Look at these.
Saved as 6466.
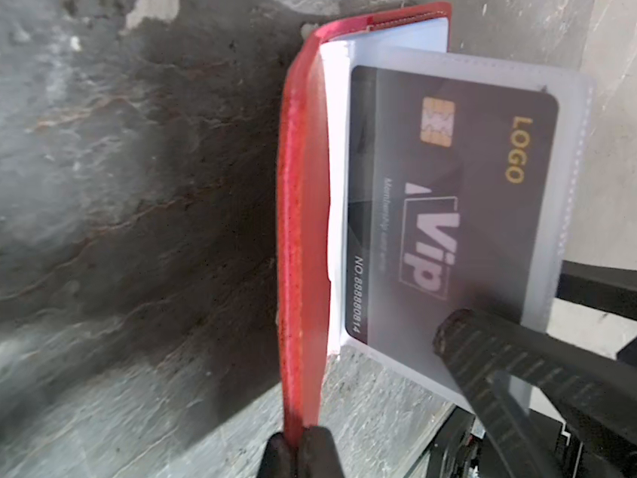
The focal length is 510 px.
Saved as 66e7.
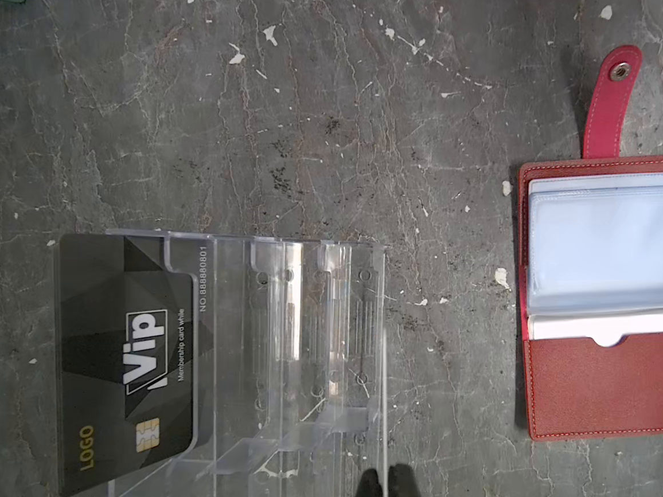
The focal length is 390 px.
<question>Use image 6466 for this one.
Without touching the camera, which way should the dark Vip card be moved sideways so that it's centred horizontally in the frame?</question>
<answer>Left.</answer>
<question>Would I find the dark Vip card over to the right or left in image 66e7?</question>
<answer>Left.</answer>
